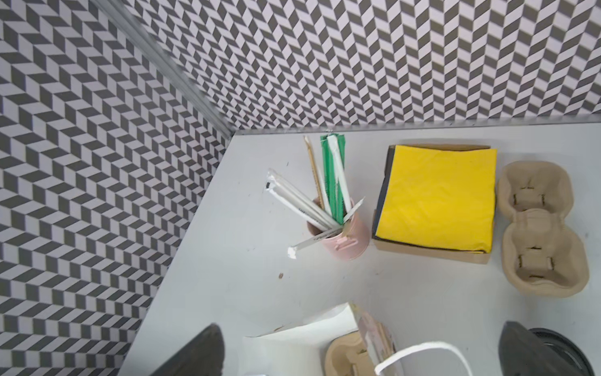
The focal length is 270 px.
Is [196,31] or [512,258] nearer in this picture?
[512,258]

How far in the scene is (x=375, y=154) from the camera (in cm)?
63.8

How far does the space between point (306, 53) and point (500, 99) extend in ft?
1.346

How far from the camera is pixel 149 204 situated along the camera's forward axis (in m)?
0.784

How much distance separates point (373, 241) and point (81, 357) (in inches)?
26.18

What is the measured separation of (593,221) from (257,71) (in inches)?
28.11

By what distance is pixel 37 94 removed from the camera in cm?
60.6

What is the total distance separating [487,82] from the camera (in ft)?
1.570

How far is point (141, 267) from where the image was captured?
770 millimetres

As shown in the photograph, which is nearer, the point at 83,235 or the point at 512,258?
the point at 512,258

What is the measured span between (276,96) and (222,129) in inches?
10.28

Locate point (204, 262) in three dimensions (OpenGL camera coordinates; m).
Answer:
(-0.223, -0.171, -0.715)

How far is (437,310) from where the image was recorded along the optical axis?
0.428 m

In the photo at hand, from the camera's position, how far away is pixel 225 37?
2.009 ft

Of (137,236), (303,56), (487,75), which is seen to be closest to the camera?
(487,75)

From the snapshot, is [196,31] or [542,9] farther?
[196,31]

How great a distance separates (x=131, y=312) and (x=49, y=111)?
1.471 feet

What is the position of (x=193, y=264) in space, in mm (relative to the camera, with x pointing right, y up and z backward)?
(-252, -178, -730)

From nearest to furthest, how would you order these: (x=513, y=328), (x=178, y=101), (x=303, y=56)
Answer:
(x=513, y=328), (x=303, y=56), (x=178, y=101)

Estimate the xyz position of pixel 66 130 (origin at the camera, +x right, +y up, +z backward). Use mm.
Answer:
(-454, 108, -643)

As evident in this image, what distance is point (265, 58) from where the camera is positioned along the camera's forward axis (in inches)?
24.29

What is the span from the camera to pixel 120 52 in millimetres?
713

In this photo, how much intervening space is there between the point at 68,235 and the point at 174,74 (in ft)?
1.335
